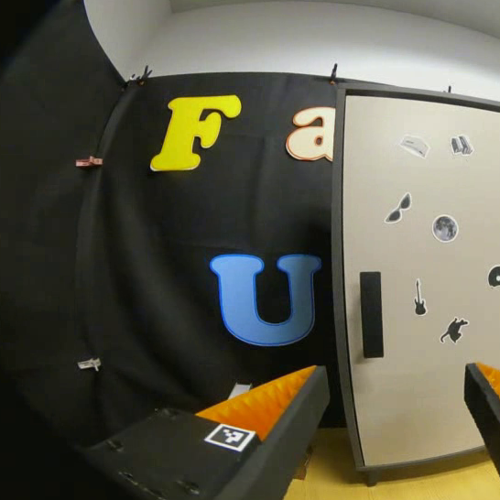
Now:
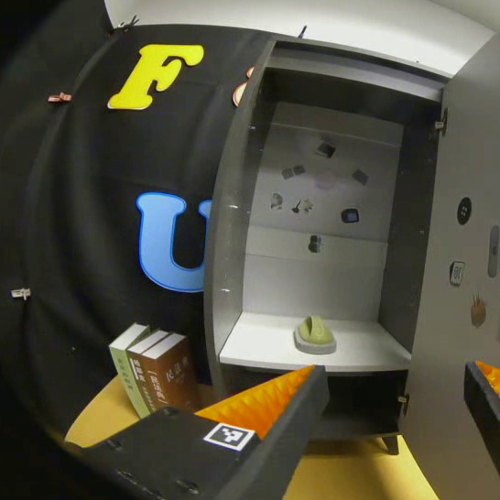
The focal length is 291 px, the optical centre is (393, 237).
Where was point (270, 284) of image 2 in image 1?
hidden
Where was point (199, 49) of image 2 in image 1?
[234, 100]
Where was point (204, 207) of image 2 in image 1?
[283, 262]
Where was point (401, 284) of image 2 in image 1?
hidden
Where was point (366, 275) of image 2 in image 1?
hidden
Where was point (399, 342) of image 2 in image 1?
out of view
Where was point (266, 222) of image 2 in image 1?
hidden
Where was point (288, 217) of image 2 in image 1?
hidden
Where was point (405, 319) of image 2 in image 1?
out of view
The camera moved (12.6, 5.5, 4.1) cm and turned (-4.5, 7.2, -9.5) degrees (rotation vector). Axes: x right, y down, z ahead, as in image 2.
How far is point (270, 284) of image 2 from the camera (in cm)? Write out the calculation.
Same point in image 1: hidden, so can't triangulate
Depth by eye: about 70.2 cm
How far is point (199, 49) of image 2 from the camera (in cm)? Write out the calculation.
Same point in image 1: (234, 100)
Lens distortion: too large to triangulate
Depth by eye: about 64.5 cm
